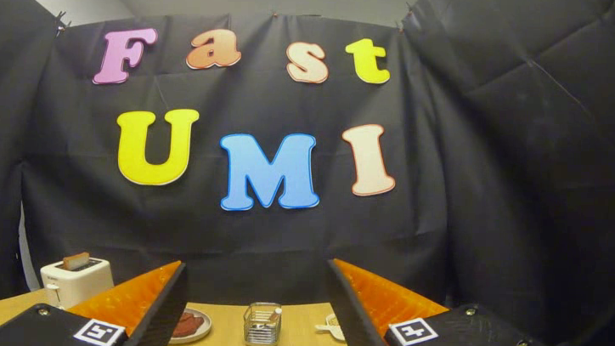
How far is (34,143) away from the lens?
76.9cm

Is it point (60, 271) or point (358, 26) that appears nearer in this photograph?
point (60, 271)

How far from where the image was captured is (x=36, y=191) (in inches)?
29.18

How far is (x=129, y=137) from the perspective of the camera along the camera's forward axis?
0.884 meters

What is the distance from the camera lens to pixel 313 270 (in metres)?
0.874

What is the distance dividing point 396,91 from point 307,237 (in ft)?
2.428

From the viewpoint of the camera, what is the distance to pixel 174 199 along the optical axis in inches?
34.24

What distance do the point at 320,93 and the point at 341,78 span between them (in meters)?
0.125

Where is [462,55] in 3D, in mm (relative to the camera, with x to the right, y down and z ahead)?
(587, -464, 813)

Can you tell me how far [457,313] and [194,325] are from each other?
67.3 cm

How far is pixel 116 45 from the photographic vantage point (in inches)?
37.69

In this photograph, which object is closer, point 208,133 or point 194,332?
point 194,332

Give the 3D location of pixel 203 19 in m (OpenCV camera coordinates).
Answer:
(-0.471, -0.842, 1.073)

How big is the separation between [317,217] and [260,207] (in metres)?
0.193

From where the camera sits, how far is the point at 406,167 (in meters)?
0.972

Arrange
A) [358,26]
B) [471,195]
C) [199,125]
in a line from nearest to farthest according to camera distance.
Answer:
[471,195] → [199,125] → [358,26]

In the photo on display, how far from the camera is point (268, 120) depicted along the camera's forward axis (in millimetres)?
978

